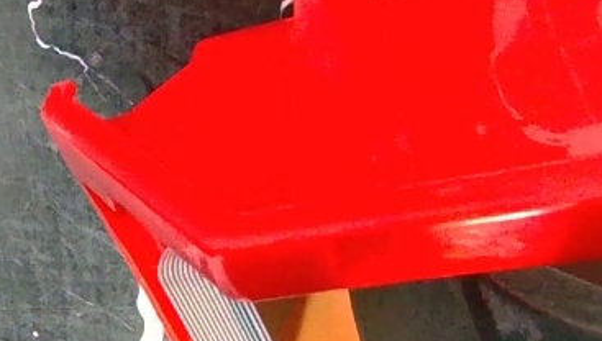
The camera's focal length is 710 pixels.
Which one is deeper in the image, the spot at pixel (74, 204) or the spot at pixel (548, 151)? The spot at pixel (74, 204).
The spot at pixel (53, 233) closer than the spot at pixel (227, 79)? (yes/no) No.
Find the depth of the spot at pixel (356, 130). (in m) 0.101 m.
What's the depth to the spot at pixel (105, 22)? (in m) 0.148 m.
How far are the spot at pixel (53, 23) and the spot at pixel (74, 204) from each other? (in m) 0.053 m.
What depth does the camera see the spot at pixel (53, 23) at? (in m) 0.148 m.
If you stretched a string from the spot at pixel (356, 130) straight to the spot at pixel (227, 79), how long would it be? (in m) 0.036 m.
